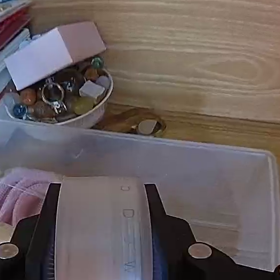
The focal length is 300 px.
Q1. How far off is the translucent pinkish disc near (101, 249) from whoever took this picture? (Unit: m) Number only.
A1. 0.087

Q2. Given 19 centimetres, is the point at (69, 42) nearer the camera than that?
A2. no

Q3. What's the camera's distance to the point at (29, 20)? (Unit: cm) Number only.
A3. 29.0

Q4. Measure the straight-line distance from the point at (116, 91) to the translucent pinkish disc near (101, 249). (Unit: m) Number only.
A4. 0.269

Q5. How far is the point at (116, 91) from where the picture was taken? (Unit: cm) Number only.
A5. 34.1

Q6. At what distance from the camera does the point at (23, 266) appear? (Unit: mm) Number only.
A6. 76

